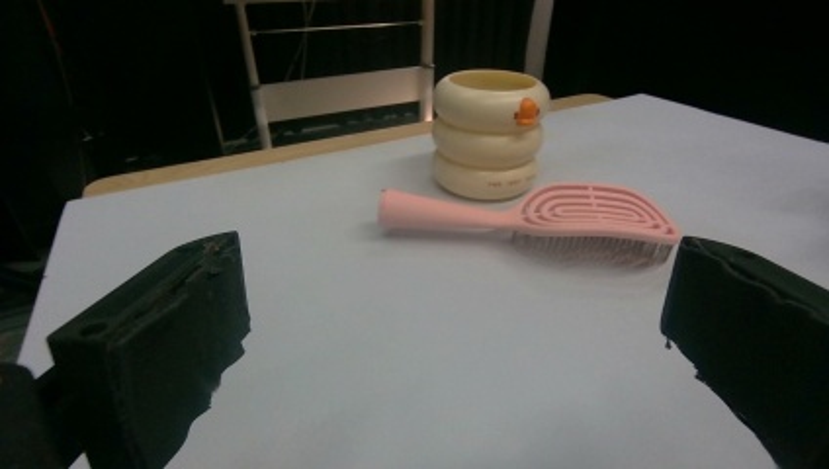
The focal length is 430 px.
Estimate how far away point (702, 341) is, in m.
0.08
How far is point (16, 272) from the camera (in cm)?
111.4
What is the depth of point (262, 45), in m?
1.67
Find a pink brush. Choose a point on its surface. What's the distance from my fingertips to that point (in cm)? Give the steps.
Where the fingertips would meet: at (450, 262), depth ≈ 11.4 cm
Pink brush: at (587, 210), depth ≈ 32.1 cm
Forward = object depth − fingertip depth = 32.1 − 11.4 = 20.7 cm
Right of the fingertips ≈ 12.2 cm
Down from the fingertips ≈ -2.6 cm
Straight-line distance = √(forward² + right² + down²) = √(20.7² + 12.2² + (-2.6)²) = 24.2 cm
